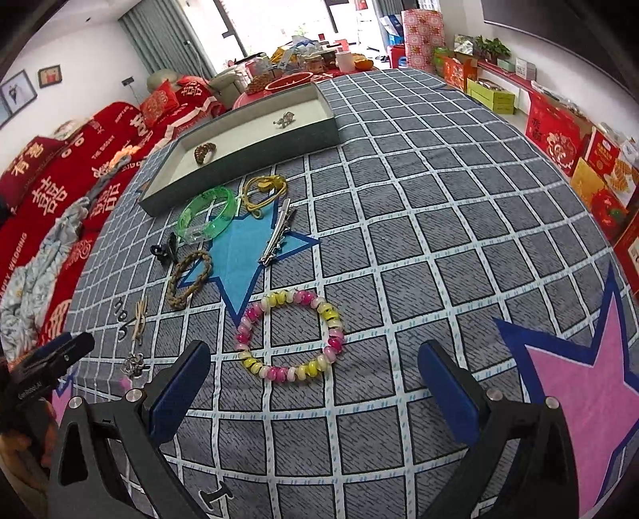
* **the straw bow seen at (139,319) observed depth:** 20.1 cm
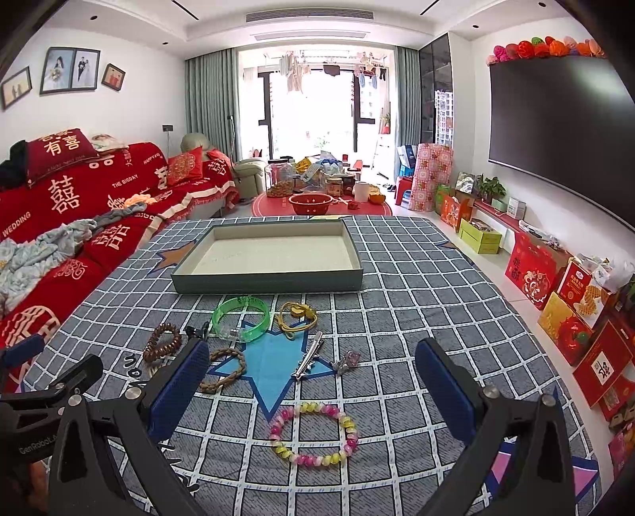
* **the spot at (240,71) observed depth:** 262.3 cm
